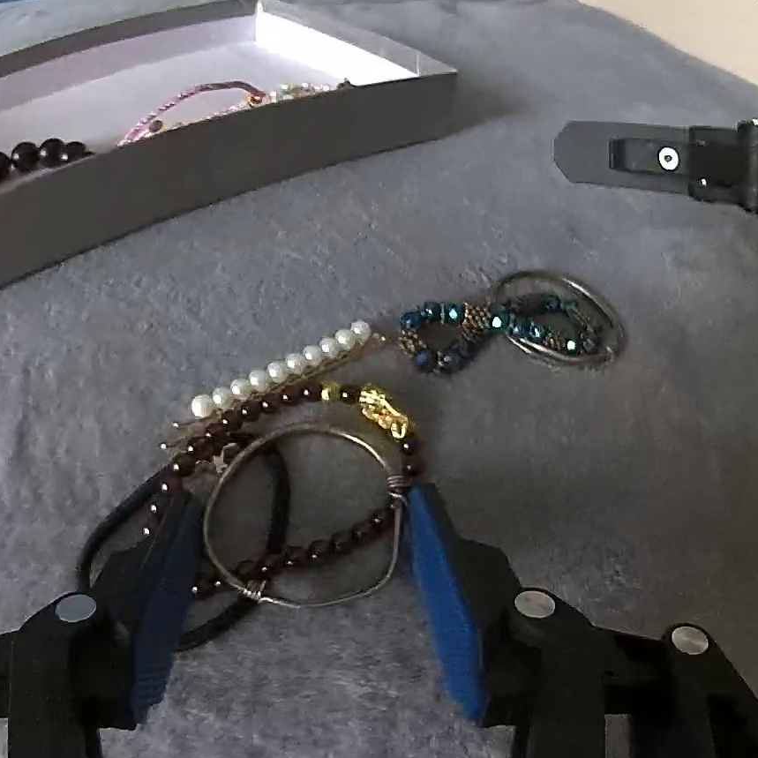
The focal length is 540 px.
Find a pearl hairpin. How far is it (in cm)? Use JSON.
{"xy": [344, 341], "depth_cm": 15.2}
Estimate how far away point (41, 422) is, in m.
0.134
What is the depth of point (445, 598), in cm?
8.5
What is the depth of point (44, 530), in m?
0.114
